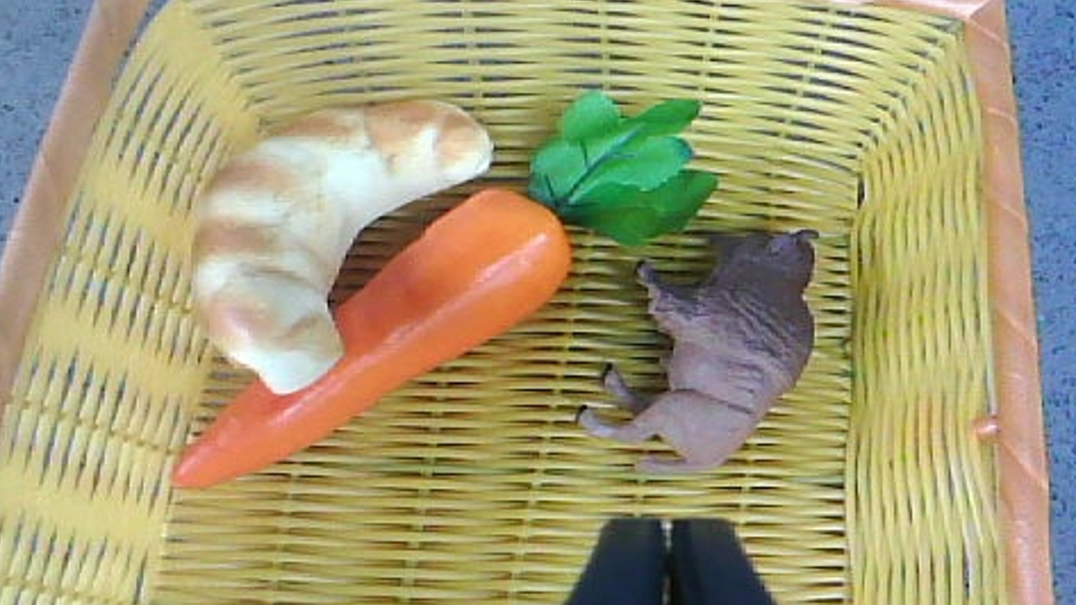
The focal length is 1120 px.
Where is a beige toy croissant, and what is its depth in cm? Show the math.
Location: (287, 208)
Edges: (216, 345), (404, 103)
Span in the image = √((404 − 216)² + (345 − 103)²) = 306 px
Real span ≈ 10.0 cm
Distance from the camera = focal length × real span ÷ span in the image = 1120 × 10.0 ÷ 306 = 36.6 cm
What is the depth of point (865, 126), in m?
0.399
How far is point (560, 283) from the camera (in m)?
0.367
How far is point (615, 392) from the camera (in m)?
0.369
